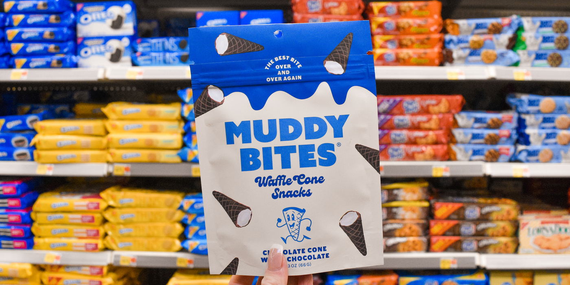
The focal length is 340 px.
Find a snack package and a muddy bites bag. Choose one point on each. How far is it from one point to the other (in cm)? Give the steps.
Snack package: pixel (472, 227), depth ≈ 63.7 cm
Muddy bites bag: pixel (288, 146), depth ≈ 33.6 cm
Difference in the image plane ≈ 37.6 cm
Depth difference = 63.7 - 33.6 = 30.1 cm
Straight-line distance = √(difference in the image plane² + depth difference²) = √(37.6² + 30.1²) = 48.2 cm
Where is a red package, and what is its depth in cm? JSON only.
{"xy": [419, 104], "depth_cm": 62.8}
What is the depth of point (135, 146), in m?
0.642
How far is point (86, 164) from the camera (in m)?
0.637
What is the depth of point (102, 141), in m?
0.643
